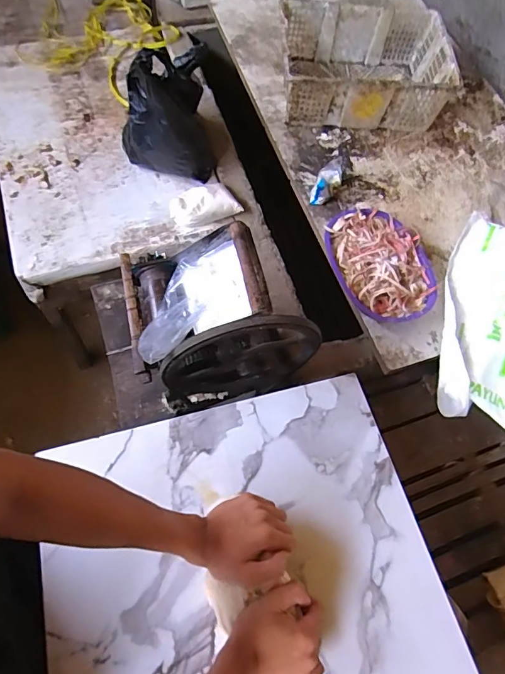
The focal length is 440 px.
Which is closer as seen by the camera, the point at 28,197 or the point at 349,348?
the point at 349,348

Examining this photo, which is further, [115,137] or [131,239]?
[115,137]

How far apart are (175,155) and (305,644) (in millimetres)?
1021

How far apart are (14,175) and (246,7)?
102.8 cm

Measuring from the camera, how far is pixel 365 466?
64.7 cm

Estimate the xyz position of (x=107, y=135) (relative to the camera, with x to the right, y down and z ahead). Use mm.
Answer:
(-402, -557, 1203)

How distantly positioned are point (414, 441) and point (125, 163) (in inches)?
40.74

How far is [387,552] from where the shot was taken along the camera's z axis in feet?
1.970

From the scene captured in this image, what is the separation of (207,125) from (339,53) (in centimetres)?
53.0

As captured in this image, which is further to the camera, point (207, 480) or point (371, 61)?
point (371, 61)

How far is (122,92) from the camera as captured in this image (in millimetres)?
1306

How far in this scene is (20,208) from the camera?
1.085 meters

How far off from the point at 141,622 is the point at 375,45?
159.5 cm

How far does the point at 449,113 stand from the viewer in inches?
52.67

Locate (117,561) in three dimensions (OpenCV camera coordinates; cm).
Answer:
(-17.4, 29.0, 57.2)

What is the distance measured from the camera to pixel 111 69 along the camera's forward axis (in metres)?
1.345

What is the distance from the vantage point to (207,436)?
64.7 centimetres

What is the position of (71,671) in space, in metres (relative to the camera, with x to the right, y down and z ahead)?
(-0.211, 0.389, 0.518)

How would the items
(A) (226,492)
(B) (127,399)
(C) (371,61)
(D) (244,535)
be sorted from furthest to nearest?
(C) (371,61)
(B) (127,399)
(A) (226,492)
(D) (244,535)

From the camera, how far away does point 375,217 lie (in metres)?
1.036

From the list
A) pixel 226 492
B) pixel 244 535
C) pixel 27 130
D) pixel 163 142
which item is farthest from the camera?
pixel 27 130

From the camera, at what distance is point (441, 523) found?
3.262ft

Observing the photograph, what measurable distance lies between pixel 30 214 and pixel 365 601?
3.472 feet
